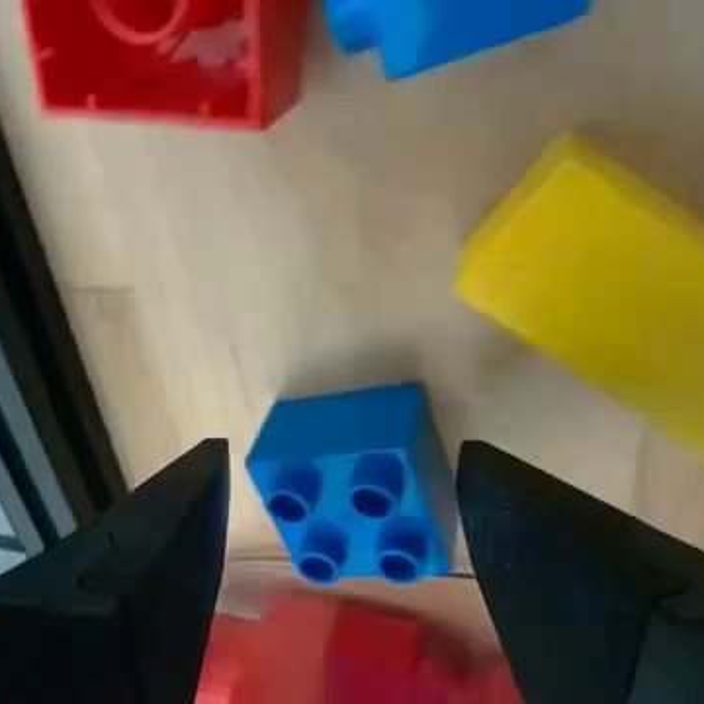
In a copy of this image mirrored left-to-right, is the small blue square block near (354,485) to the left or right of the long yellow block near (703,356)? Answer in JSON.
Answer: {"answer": "right"}
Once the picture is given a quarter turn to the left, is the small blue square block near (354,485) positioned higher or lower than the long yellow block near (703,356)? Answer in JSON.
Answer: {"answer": "lower"}
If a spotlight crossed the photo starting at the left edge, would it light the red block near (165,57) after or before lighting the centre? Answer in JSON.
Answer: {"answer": "before"}
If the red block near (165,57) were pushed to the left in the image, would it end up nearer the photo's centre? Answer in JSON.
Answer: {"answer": "no"}
